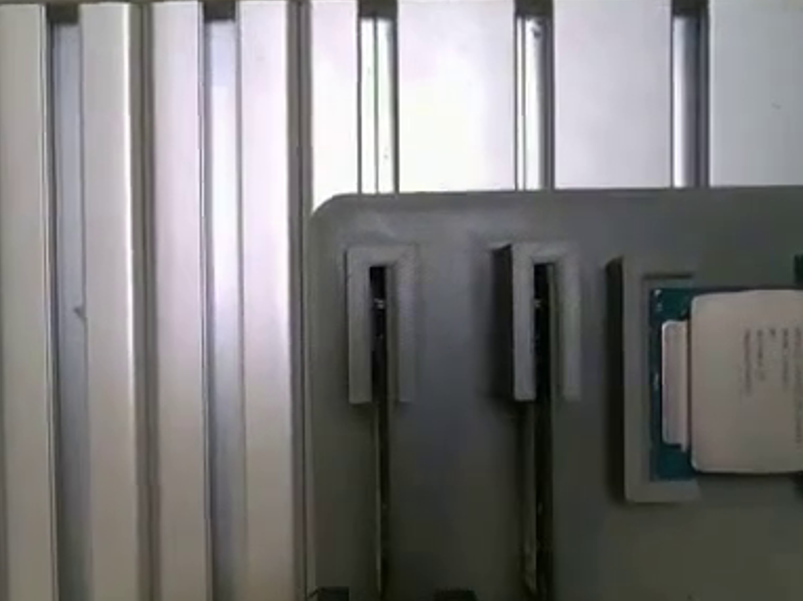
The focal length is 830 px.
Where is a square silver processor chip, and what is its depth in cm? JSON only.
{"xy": [768, 351], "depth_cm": 18.9}
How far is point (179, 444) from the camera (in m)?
0.213
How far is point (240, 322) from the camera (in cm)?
21.2
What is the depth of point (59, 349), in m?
0.214
